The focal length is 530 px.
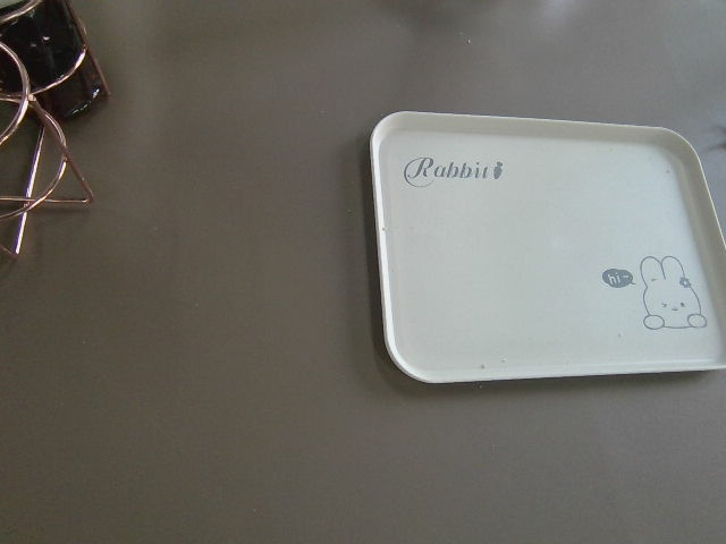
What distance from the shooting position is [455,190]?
432 mm

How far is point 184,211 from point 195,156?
4.6 centimetres

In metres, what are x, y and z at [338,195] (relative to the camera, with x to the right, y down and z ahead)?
(-0.019, -0.062, 0.411)

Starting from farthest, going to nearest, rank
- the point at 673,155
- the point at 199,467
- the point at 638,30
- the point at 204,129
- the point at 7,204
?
the point at 638,30 > the point at 673,155 > the point at 204,129 > the point at 7,204 > the point at 199,467

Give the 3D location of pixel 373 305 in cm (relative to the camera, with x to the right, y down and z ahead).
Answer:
(0.7, 2.2, 38.7)

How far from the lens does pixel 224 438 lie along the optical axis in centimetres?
33.9

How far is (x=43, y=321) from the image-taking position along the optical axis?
1.121 ft

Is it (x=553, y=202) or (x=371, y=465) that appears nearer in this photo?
(x=371, y=465)

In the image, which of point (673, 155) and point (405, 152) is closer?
point (405, 152)

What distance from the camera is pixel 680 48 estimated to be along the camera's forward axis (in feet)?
1.77

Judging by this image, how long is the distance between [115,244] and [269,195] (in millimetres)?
114

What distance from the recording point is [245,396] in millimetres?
350

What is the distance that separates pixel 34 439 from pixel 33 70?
228 millimetres

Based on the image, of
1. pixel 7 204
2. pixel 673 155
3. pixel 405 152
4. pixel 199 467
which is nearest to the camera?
pixel 199 467

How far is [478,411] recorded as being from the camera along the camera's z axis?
0.38m

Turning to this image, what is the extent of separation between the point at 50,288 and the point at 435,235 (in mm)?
275

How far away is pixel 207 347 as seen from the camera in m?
0.36

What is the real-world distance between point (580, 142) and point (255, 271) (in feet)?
1.02

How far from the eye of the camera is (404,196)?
42.1cm

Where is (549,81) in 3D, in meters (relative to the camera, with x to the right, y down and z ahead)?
(0.173, -0.181, 0.491)

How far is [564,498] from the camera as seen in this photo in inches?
14.47

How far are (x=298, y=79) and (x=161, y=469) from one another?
1.028 feet

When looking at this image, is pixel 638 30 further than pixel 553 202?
Yes
